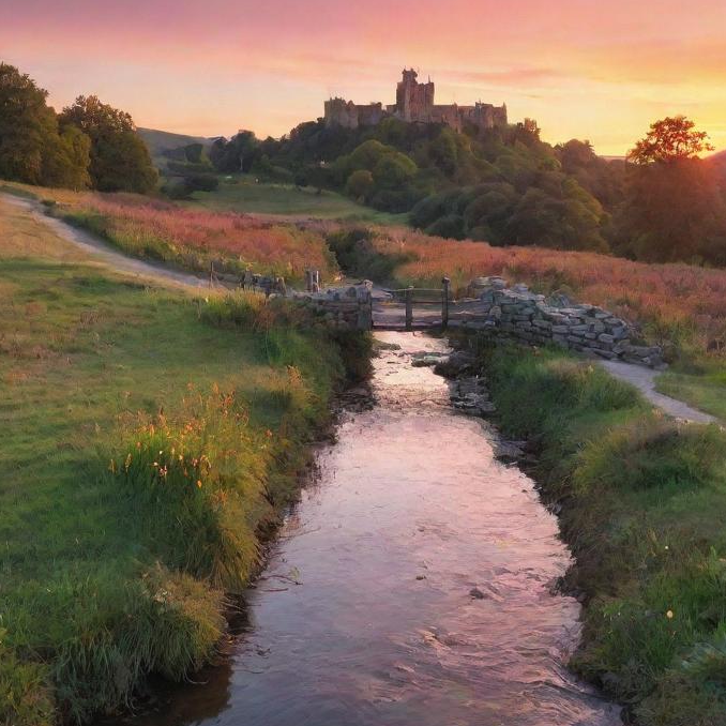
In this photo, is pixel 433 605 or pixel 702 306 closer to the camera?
pixel 433 605

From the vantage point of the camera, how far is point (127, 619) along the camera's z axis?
9.29 metres

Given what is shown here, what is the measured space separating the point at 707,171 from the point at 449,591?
2506 inches

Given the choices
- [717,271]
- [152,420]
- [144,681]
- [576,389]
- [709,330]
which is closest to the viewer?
[144,681]

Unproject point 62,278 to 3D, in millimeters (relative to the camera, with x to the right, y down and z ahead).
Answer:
(-10285, -2828, 28094)

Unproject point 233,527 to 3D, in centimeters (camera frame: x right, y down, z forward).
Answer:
(-191, 245, 1169)

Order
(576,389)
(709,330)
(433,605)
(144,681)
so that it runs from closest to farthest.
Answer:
1. (144,681)
2. (433,605)
3. (576,389)
4. (709,330)

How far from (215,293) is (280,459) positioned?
10.1 meters

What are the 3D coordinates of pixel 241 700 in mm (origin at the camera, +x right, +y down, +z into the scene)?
(-1405, 3914, 8951)

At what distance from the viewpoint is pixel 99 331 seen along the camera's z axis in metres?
22.3

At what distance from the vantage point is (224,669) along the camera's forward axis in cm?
959

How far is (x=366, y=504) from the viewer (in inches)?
578

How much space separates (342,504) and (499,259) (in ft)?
91.4

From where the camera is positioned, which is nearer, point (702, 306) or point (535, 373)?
point (535, 373)

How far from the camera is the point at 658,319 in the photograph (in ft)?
83.7

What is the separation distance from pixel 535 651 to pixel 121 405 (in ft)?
31.9

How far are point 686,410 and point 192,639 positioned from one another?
12.3m

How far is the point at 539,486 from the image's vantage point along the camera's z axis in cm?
1590

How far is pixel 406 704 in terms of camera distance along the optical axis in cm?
865

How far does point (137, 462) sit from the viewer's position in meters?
12.0

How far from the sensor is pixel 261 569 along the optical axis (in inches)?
477

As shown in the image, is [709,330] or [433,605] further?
[709,330]

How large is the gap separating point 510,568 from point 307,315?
47.4 ft
